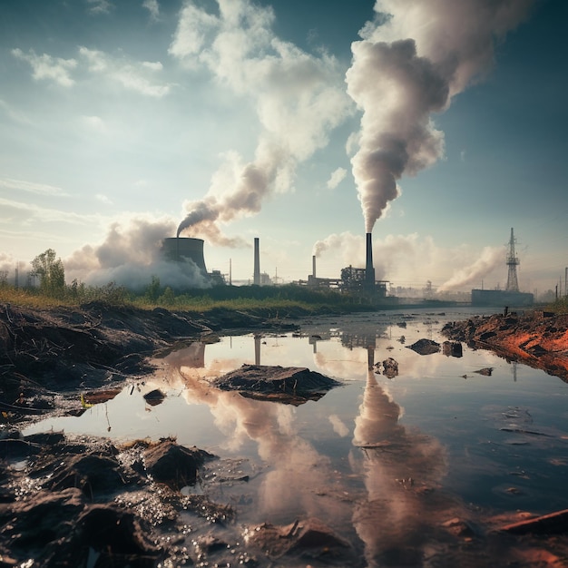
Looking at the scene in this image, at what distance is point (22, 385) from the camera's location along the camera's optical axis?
8.45 metres

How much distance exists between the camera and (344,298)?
66125 mm

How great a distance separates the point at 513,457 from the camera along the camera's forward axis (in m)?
5.36

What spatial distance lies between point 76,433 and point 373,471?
477cm

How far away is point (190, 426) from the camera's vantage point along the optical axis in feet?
22.4

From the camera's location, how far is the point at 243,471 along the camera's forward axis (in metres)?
4.94

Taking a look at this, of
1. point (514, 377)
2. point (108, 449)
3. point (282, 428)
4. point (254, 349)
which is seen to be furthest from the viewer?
point (254, 349)

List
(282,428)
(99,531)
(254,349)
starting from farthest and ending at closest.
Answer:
(254,349)
(282,428)
(99,531)

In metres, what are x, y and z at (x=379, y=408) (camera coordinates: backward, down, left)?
(-7.73, 2.47, -1.89)

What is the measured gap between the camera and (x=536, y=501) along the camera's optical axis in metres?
4.16

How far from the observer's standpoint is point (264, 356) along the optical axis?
15.5 metres

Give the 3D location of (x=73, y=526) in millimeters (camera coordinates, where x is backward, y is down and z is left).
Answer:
(-3279, 2038, 1764)

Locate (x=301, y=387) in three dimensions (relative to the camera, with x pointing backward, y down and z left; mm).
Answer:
(-9336, 2484, -423)

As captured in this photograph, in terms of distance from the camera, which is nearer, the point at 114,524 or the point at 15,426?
the point at 114,524

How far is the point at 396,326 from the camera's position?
109 feet

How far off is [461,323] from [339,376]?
20.1m

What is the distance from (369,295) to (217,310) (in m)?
39.4

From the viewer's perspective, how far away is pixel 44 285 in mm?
21500

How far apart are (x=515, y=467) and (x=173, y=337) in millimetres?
19406

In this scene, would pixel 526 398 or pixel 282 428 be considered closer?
pixel 282 428

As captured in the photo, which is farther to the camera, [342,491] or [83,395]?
[83,395]

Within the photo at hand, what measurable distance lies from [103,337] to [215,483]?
34.9ft

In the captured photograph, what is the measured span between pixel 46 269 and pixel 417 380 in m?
22.1
